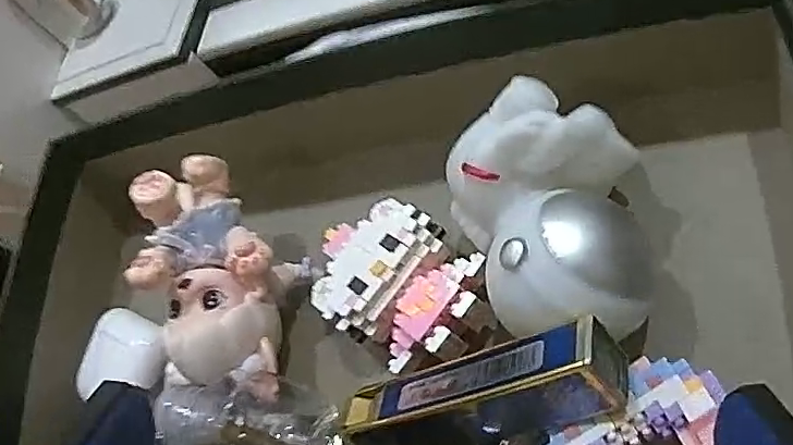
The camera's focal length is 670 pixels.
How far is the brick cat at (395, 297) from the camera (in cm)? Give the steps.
Physical span ≈ 3.9 cm
Endpoints: (362, 340), (443, 237)
Span in the image = sqrt((443 - 362)^2 + (340 - 237)^2) = 131 px
Distance = focal length * physical span / span in the image = 670 * 3.9 / 131 = 19.9 cm
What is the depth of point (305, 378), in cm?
21.8
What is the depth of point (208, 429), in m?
0.187
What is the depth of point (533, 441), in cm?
17.2
